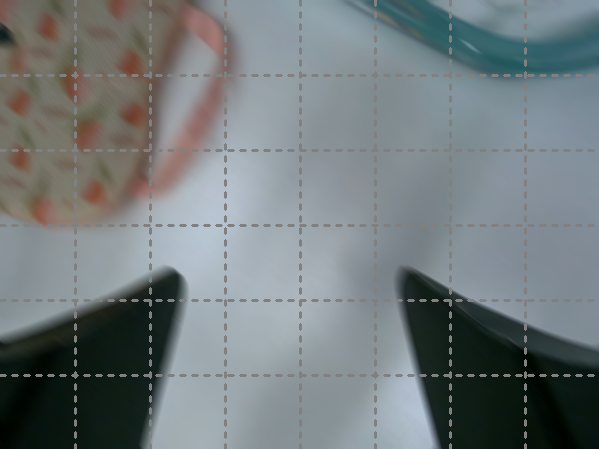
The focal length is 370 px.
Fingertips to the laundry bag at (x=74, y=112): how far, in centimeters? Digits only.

31.8

